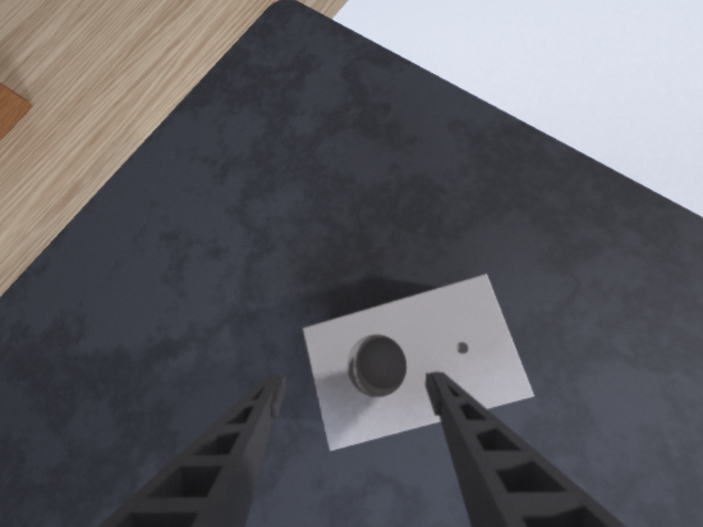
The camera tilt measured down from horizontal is 74°.
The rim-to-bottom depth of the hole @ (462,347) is 0.3 centimetres.
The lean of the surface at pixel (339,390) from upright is 90°.
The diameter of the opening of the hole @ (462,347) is 0.5 centimetres.
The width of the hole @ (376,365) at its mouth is 2.4 centimetres.
